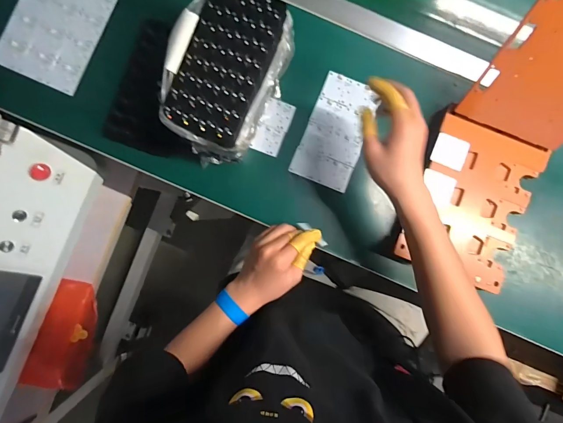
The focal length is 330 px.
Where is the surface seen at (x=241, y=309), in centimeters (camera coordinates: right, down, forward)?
(-5.4, 13.1, 44.7)

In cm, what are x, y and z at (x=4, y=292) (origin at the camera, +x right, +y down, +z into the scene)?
(-50.9, 14.9, 61.5)

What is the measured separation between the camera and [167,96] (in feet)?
1.40

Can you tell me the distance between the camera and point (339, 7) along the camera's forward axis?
56.3 cm

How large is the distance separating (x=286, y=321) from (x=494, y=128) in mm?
413

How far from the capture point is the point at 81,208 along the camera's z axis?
0.68 meters

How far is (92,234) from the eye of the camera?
0.72m

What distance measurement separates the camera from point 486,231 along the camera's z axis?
1.655 feet

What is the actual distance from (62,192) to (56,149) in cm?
8.4

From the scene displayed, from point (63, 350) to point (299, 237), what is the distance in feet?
2.16

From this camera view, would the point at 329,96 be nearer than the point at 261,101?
No

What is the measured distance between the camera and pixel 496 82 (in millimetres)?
463

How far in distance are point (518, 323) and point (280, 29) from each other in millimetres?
562

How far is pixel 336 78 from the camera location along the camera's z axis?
543 mm

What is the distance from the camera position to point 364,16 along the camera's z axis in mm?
561

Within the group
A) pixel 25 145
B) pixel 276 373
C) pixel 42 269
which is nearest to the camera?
pixel 276 373

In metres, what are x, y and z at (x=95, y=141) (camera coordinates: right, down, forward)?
(-0.295, -0.112, 0.532)

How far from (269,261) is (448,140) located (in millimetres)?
328

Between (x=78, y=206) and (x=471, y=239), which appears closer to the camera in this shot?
(x=471, y=239)

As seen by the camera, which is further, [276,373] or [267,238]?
[267,238]

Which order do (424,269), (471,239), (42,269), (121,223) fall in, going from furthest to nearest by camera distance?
(121,223)
(42,269)
(471,239)
(424,269)

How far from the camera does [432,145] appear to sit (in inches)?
20.09

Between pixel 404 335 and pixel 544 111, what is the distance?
16.25 inches
